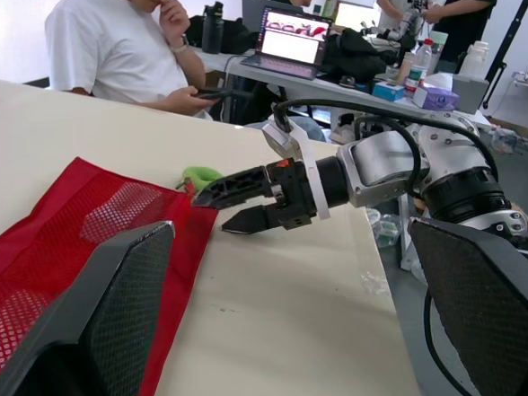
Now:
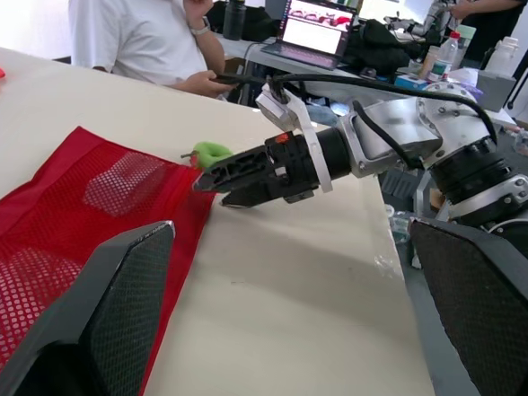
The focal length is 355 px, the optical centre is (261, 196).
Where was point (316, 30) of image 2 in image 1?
[294, 41]
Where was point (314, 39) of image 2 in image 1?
[293, 50]
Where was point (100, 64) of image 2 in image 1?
[79, 84]
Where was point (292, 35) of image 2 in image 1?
[270, 46]
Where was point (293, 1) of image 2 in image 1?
[269, 13]
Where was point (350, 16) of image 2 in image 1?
[326, 26]
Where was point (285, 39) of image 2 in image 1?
[263, 50]
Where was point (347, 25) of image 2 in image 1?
[324, 35]
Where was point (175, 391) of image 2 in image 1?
out of view
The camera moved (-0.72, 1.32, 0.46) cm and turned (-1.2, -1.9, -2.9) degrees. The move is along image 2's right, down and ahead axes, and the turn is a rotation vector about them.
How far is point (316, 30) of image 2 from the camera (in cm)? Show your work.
In image 1: (294, 41)
Lens distortion: small
Without the rotation = (294, 41) rotated by (1.2, 1.9, 2.9) degrees = (314, 34)
Disparity in y = 34 - 30 = 4 px, too small to triangulate
Estimated depth ≈ 151.9 cm
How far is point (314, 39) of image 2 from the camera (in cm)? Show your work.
In image 1: (293, 50)
Lens distortion: small
Without the rotation = (293, 50) rotated by (1.2, 1.9, 2.9) degrees = (313, 43)
Disparity in y = 43 - 39 = 4 px, too small to triangulate
Estimated depth ≈ 153.6 cm
